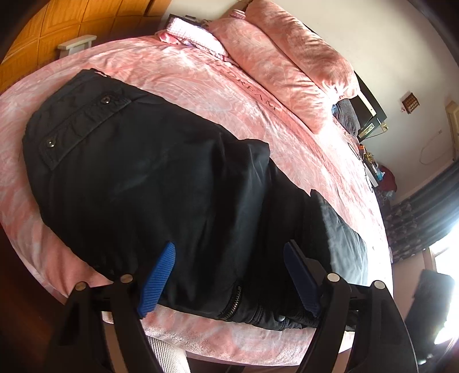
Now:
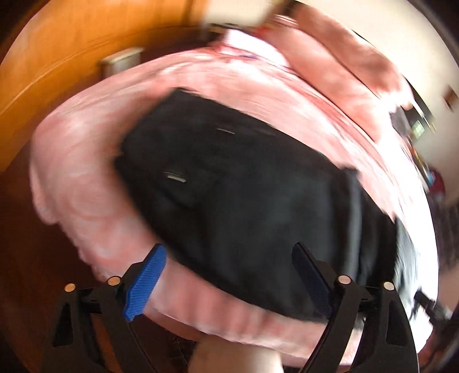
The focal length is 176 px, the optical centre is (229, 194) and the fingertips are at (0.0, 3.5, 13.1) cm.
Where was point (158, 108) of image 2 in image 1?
[62, 88]
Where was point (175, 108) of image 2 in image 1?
[76, 86]
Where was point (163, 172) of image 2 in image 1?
[46, 141]
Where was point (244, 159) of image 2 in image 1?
[113, 123]
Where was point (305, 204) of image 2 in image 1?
[175, 170]
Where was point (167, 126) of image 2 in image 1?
[62, 101]
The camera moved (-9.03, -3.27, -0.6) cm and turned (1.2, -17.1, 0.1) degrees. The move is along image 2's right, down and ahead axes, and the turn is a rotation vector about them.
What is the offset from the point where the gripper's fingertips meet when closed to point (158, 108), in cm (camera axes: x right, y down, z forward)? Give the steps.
In image 1: (62, 88)
Lens distortion: too large to triangulate
Depth by eye: about 19.2 cm
Right of the camera: about -9.0 cm
Down from the camera: about -10.9 cm
Offset = (right, down, depth) - fingertips = (-9.0, -10.9, 19.2) - (0.0, 3.5, 13.1) = (-9.0, -14.4, 6.1) cm
If I closed now, would that point be between the fingertips? no
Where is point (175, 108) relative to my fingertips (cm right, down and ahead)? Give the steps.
In image 1: (76, 86)
Lens distortion: too large to triangulate
Depth by eye: about 19.3 cm
Right of the camera: about -6.6 cm
Down from the camera: about -10.7 cm
Offset = (right, down, depth) - fingertips = (-6.6, -10.7, 19.3) - (0.0, 3.5, 13.1) = (-6.6, -14.2, 6.2) cm
If I closed now, would that point be between the fingertips? no
